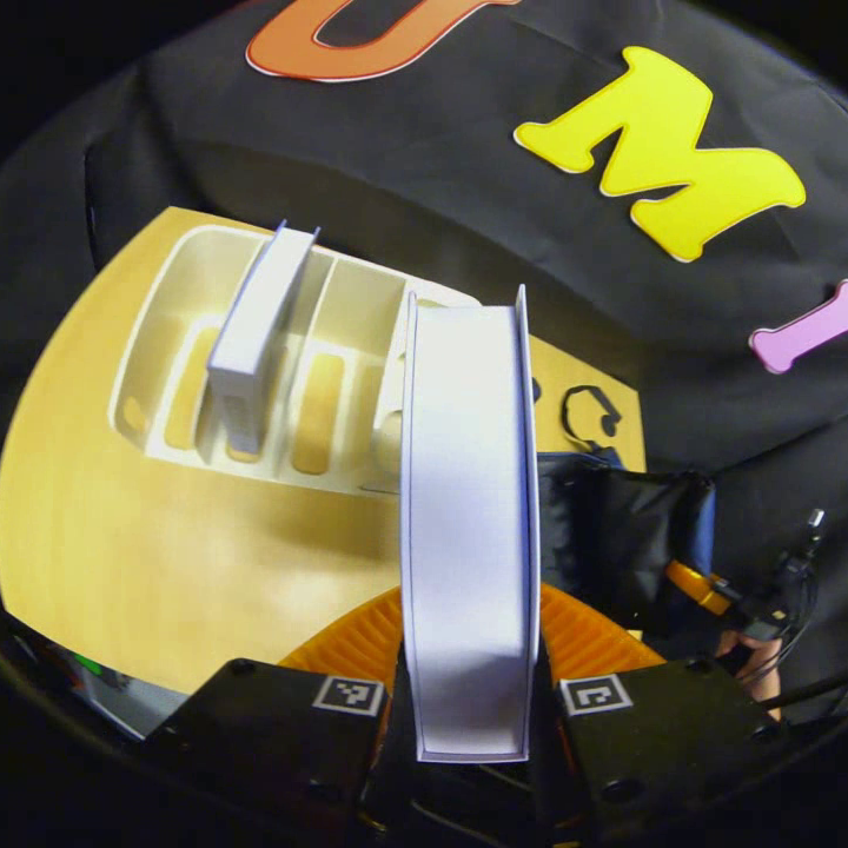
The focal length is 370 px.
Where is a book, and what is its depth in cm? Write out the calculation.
Location: (468, 517)
Endpoints: (401, 528), (539, 525)
Size in the image = √((539 - 401)² + (528 - 525)²) = 138 px
True size ≈ 3.9 cm
Distance from the camera = focal length × true size / size in the image = 370 × 3.9 / 138 = 10.5 cm
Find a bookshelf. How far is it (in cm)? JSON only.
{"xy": [185, 293], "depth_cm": 29.4}
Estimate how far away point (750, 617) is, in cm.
27.3
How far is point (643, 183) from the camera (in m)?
0.337
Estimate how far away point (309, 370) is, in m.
0.432
